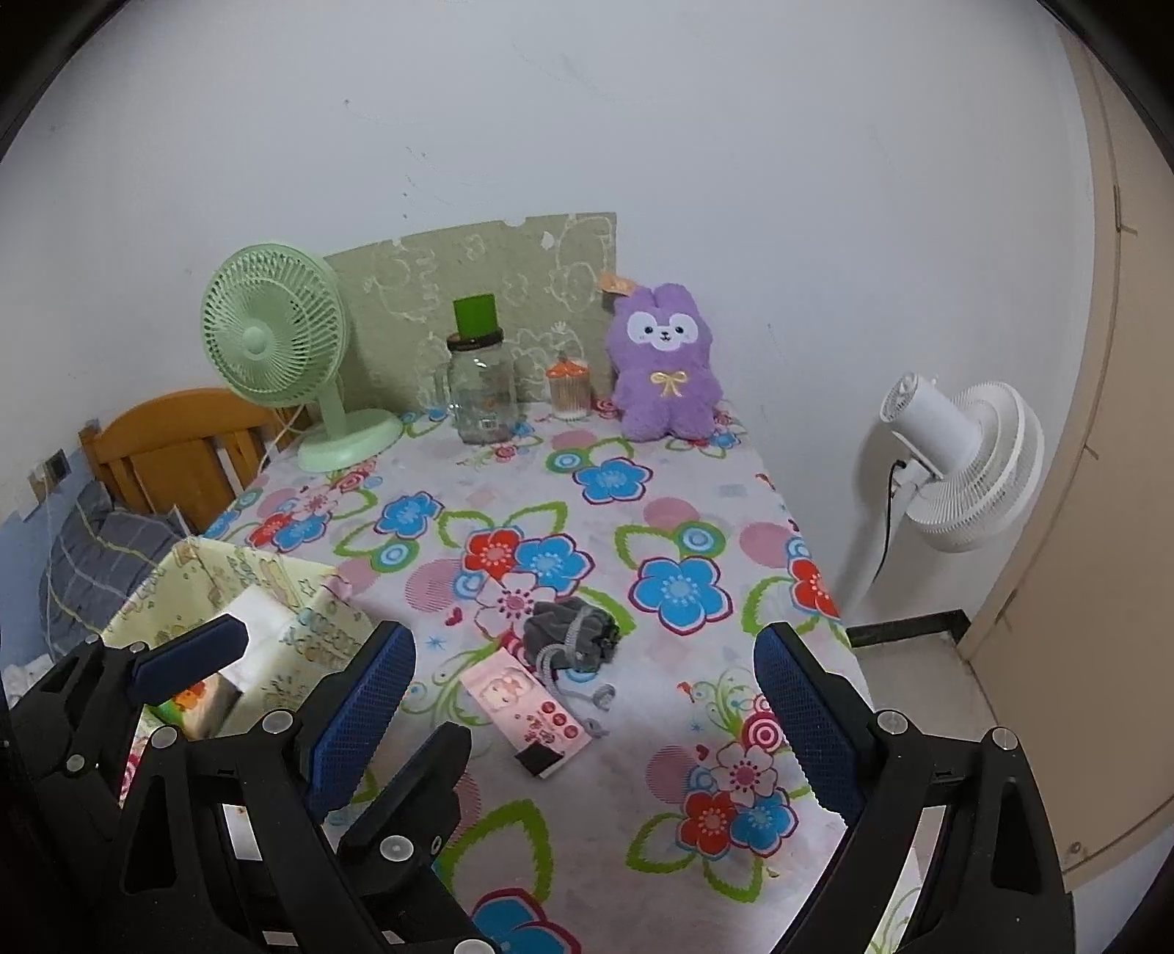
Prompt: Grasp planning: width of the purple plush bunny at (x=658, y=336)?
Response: 12.0 cm

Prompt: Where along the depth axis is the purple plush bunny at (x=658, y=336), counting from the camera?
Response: 53.3 cm

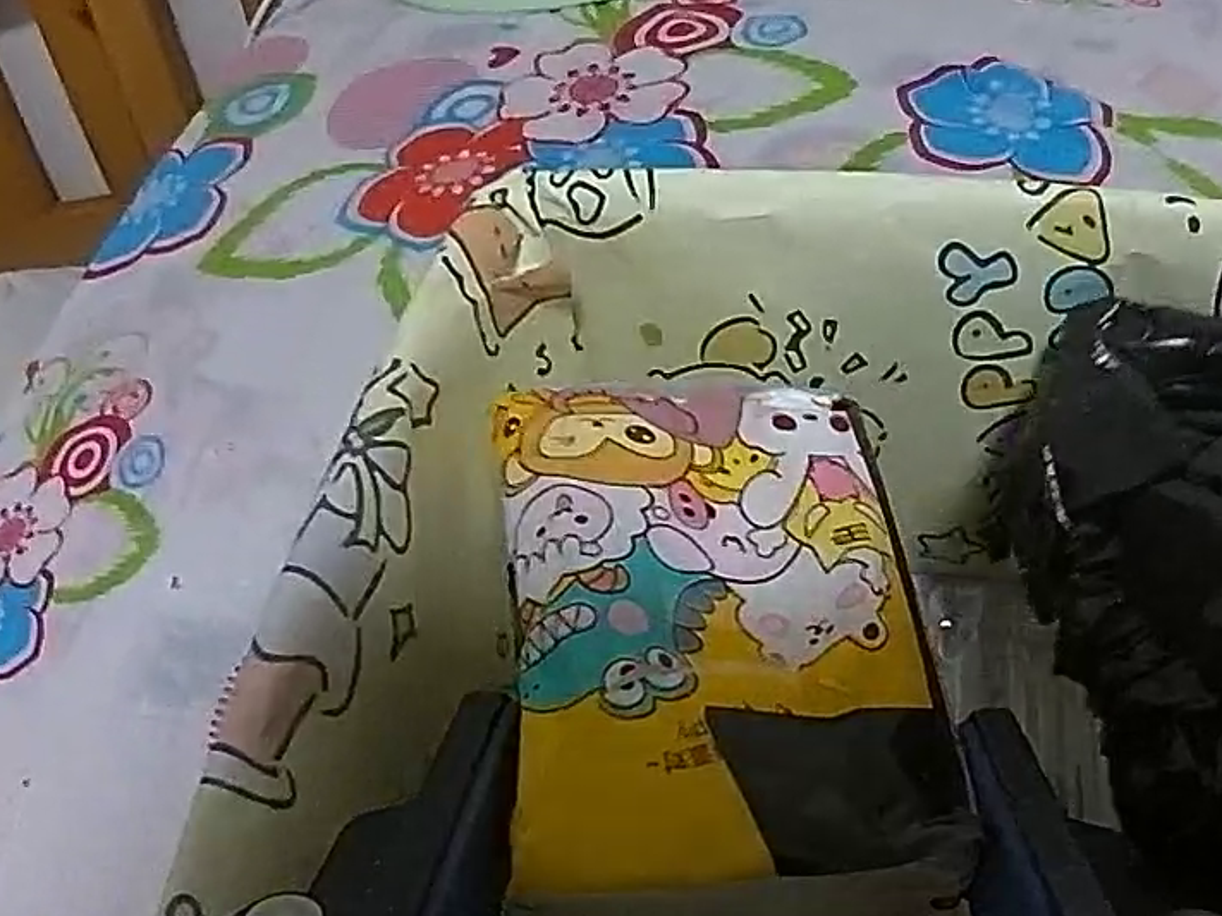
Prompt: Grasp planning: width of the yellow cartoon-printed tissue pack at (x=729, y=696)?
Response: 4.4 cm

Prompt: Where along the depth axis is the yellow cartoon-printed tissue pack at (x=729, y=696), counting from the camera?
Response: 10.5 cm

